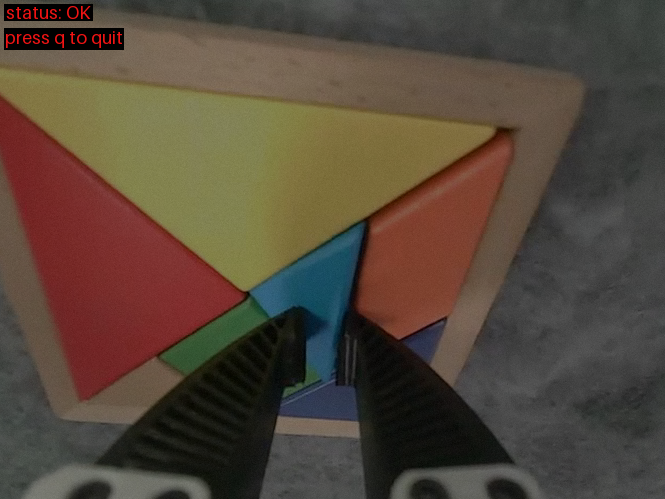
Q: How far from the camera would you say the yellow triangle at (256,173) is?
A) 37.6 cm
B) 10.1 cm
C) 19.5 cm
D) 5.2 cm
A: B)
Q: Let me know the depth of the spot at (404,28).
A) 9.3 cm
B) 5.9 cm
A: A)
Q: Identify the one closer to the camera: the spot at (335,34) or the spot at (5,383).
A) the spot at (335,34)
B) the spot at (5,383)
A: A)
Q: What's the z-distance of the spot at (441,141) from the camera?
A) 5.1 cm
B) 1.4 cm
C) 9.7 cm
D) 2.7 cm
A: C)
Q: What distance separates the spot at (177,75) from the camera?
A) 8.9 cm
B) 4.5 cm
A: A)
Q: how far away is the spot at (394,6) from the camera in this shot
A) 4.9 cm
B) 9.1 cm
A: B)
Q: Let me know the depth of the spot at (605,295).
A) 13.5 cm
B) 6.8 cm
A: A)
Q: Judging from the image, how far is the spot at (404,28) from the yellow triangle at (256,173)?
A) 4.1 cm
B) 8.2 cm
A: A)
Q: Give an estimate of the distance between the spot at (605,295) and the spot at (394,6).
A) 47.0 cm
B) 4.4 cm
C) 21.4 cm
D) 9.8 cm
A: D)
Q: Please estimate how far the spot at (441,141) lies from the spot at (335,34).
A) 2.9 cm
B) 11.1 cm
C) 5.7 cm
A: A)
